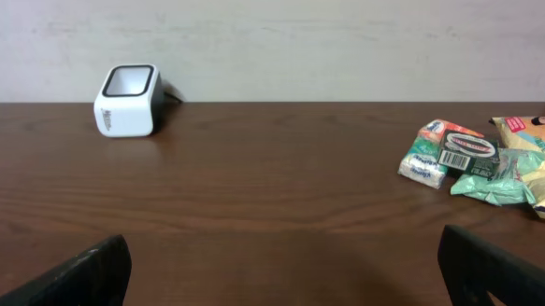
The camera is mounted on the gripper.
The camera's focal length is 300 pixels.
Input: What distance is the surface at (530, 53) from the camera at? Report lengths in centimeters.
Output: Depth: 54.3 centimeters.
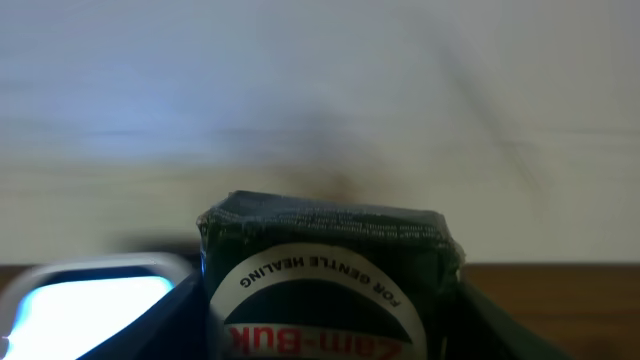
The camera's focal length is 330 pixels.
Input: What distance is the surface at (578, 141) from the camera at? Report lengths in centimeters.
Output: Depth: 18.5 centimeters.
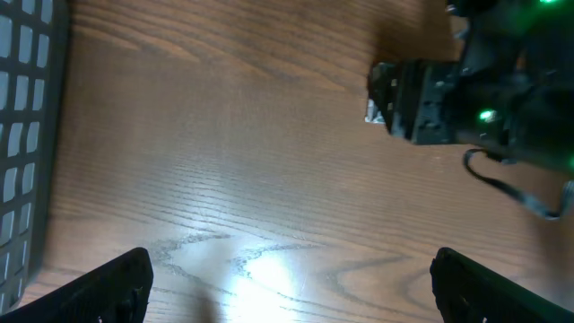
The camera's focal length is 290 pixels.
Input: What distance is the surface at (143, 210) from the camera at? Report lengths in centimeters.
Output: Depth: 31.8 centimeters.
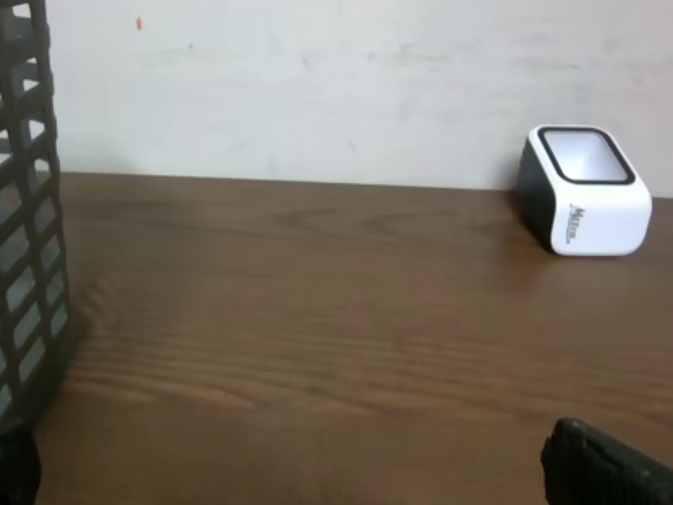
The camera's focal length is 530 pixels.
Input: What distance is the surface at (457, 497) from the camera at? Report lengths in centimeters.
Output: Depth: 27.9 centimeters.
